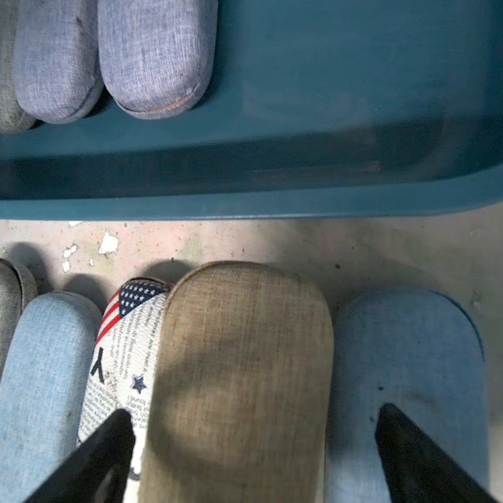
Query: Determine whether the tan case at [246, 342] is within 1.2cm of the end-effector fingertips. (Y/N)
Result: N
